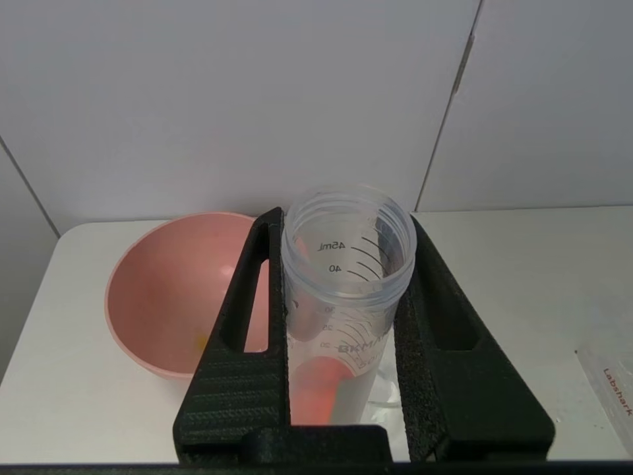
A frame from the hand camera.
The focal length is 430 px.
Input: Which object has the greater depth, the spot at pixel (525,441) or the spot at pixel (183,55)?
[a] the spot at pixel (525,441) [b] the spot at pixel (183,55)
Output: [b] the spot at pixel (183,55)
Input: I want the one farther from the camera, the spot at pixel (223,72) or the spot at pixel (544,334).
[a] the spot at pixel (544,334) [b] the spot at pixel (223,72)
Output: [a] the spot at pixel (544,334)
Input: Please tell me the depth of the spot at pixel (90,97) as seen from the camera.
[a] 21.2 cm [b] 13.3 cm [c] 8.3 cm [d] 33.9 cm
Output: [d] 33.9 cm
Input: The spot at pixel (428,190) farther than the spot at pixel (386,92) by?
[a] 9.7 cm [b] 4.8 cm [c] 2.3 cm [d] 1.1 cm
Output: [a] 9.7 cm
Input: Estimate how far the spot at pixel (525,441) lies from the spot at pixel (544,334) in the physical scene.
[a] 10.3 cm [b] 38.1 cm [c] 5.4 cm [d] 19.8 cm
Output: [b] 38.1 cm
